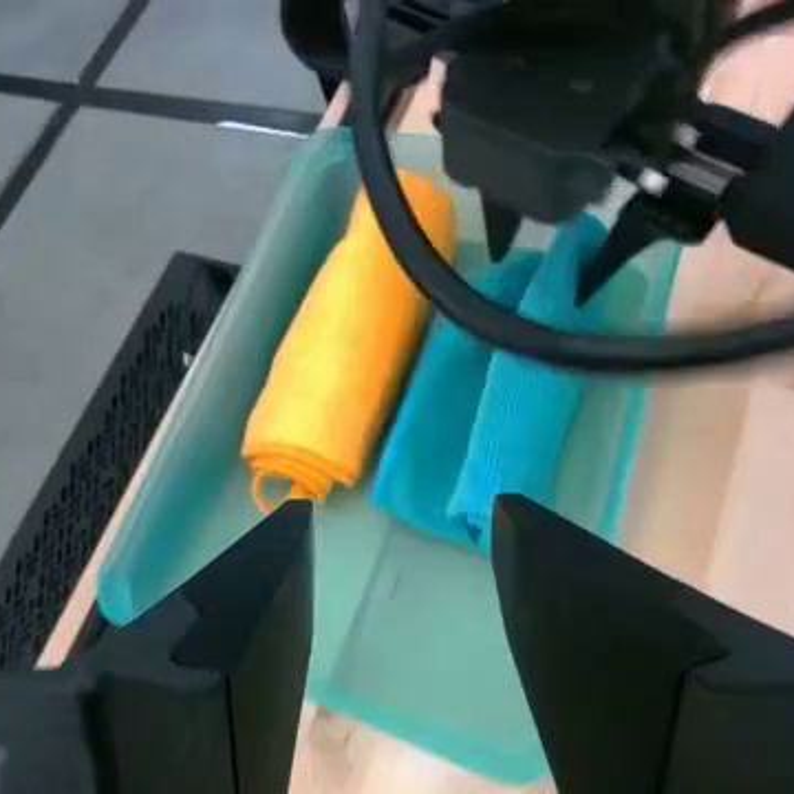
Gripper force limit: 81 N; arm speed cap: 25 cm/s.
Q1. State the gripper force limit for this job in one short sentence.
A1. The gripper force limit is 81 N.

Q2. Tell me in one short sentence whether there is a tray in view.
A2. Yes, there is a tray in view.

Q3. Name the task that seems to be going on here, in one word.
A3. Tidying

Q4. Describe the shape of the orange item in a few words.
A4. A rolled-up cylinder

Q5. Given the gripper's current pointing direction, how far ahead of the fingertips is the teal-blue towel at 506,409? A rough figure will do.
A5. 17 centimeters

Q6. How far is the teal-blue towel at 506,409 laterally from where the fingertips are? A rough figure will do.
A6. right 6 centimeters

